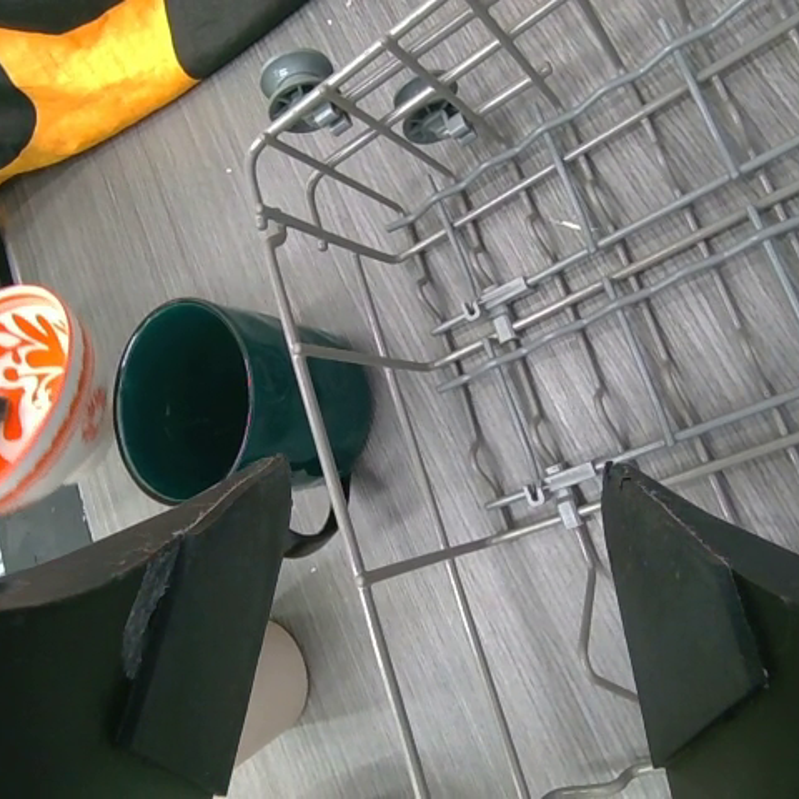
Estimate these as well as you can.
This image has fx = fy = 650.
In this image, the dish rack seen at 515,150 sits on the gripper's right.
Along the camera's viewing axis, the mug seen at 208,403 is 33.1 cm out.
To line the gripper up with the small red-orange patterned bowl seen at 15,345, it needs to move 21.8 cm left.
Taken left-right from the claw, the mug seen at 208,403 is located 12.2 cm left.
The remaining forward travel before the fingers are even with the small red-orange patterned bowl is 14.6 cm.
